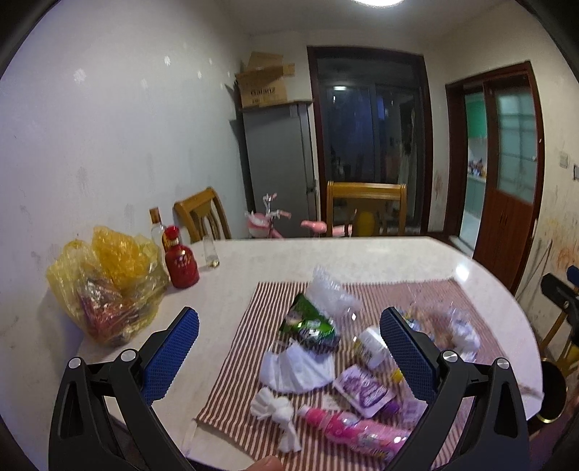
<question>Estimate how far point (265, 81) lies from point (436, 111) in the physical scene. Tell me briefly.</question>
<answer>Point (265, 81) lies at a distance from point (436, 111) of about 83.9 inches.</answer>
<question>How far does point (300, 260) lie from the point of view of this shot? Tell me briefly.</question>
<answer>From the lens, point (300, 260) is about 29.7 inches away.</answer>
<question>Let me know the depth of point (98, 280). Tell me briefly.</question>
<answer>Point (98, 280) sits 15.9 inches from the camera.</answer>
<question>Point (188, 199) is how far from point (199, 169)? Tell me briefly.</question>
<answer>Going straight from point (199, 169) to point (188, 199) covers 11.0 inches.</answer>
